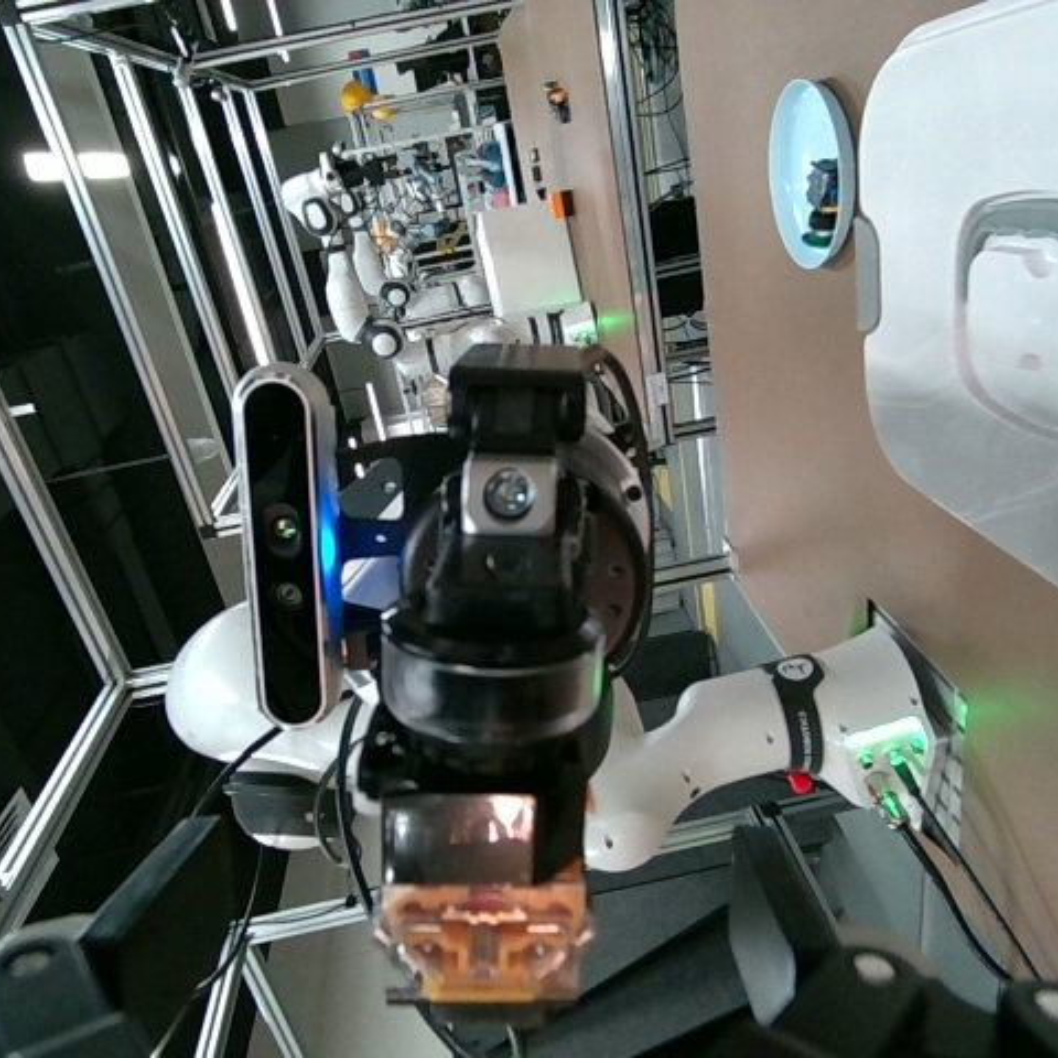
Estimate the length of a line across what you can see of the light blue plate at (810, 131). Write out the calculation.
Real span ≈ 17.4 cm
Opposite edges: (812, 82), (812, 267)
Span in pixels = 267 − 82 = 185 px
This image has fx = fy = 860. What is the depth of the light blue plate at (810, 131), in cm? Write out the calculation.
Distance = focal length × real span / span in pixels = 860 × 17.4 / 185 = 80.9 cm
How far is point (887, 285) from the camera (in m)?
0.47
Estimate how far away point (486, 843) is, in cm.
26.9
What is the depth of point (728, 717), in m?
0.87
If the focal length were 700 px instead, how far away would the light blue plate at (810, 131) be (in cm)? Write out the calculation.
Distance = focal length × real span / span in pixels = 700 × 17.4 / 185 = 65.8 cm
